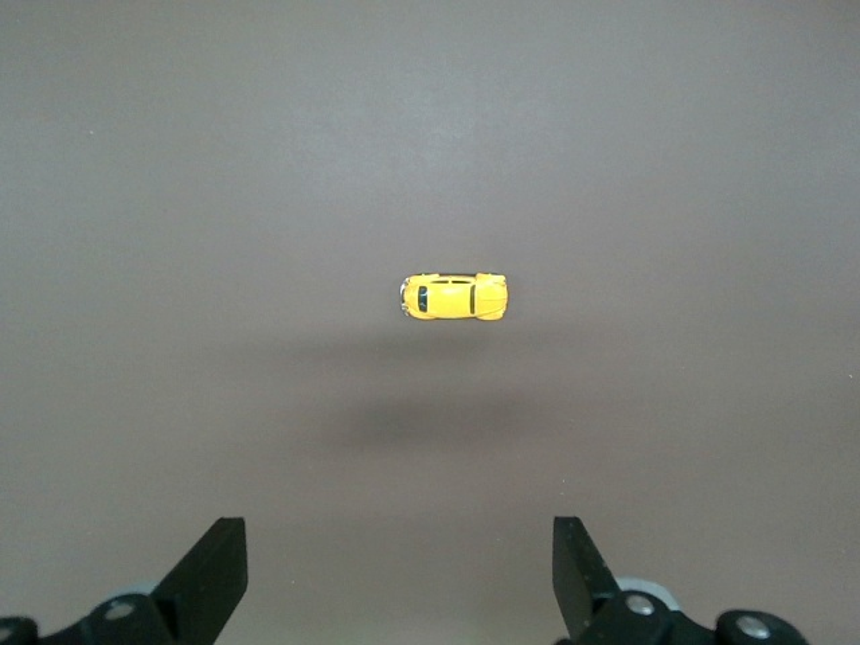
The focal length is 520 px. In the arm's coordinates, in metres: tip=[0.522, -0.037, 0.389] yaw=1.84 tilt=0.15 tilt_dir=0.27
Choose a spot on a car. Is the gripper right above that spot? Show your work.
Car: at (453, 296)
Where the gripper would land: (423, 303)
Offset right in the image ≈ 0.030 m
Offset up in the image ≈ 0.008 m
Image right, in the arm's axes = (cos(yaw), sin(yaw)) = (cos(1.84), sin(1.84)) = (-0.266, 0.964)
Image up, in the arm's axes = (-sin(yaw), cos(yaw)) = (-0.964, -0.266)
Move = offset right × image right + offset up × image up = 0.030 × (-0.266, 0.964) + 0.008 × (-0.964, -0.266) = (-0.016, 0.027) m
Goal = tip + move = (0.522, -0.037) + (-0.016, 0.027) = (0.506, -0.010) m
Length of the move = √((-0.016)² + 0.027²) = 0.031 m
Lined up (within 0.02 m)? 0.031 ≥ 0.02, so no
